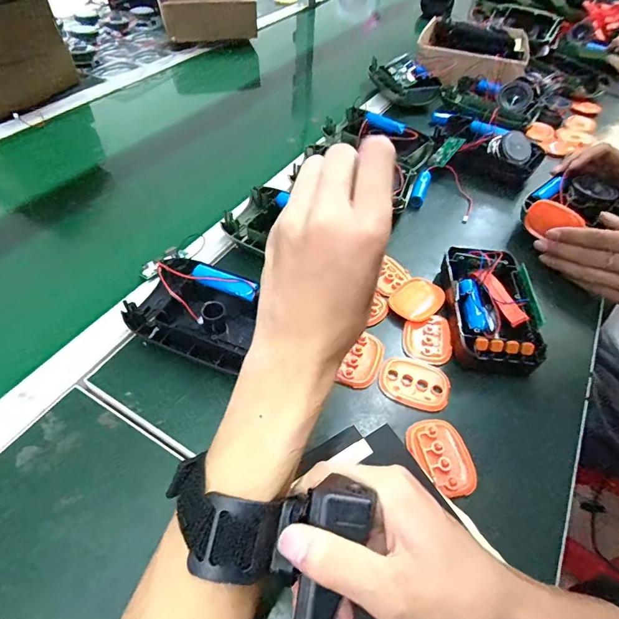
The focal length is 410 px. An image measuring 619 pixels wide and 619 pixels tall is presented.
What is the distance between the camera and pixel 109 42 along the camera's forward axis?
89.1 cm

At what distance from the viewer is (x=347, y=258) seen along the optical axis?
0.200 m

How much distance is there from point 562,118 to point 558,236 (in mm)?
413

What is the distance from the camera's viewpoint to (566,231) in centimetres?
45.0

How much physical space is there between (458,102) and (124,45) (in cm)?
70.3

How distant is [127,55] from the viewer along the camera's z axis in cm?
83.8

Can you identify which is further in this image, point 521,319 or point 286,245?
point 521,319

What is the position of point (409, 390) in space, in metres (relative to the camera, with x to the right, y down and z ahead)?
(0.091, 0.074, 0.372)

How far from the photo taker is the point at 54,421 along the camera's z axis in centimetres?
34.0

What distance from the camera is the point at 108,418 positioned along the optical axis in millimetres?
344

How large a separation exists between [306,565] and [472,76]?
2.624ft

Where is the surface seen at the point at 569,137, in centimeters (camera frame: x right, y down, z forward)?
(47.4, -31.4, 74.3)

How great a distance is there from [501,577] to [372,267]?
171mm

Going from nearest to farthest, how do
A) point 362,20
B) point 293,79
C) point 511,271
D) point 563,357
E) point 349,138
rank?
point 511,271 → point 563,357 → point 349,138 → point 293,79 → point 362,20

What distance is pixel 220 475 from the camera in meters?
0.203

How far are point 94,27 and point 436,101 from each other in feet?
2.487

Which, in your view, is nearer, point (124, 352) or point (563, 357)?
point (124, 352)

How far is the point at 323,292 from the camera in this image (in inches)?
8.15

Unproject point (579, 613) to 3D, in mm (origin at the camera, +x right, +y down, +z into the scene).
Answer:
(140, 158, 212)

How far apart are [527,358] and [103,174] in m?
0.864

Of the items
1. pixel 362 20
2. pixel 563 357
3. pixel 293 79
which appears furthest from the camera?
pixel 362 20

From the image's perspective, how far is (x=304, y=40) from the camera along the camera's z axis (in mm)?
1222
